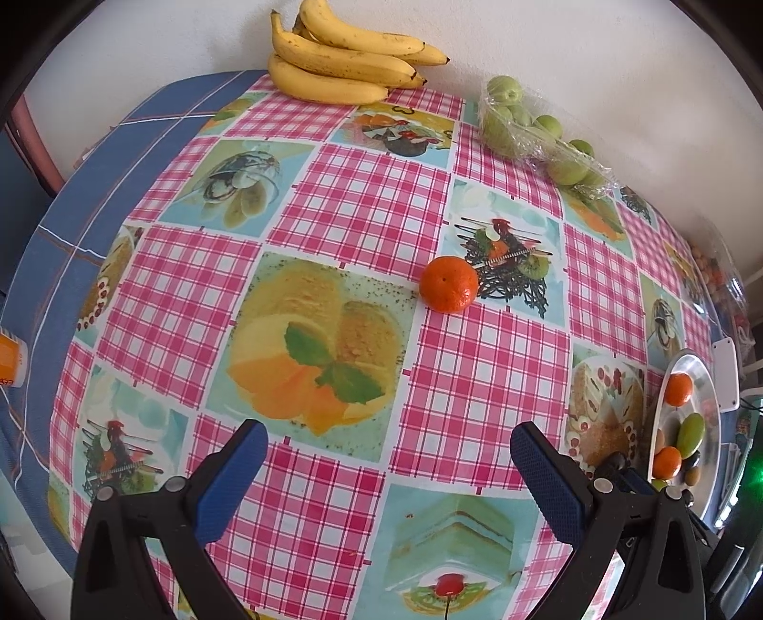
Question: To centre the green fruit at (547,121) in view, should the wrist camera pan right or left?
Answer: right

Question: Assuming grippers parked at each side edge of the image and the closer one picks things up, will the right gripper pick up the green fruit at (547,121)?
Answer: yes

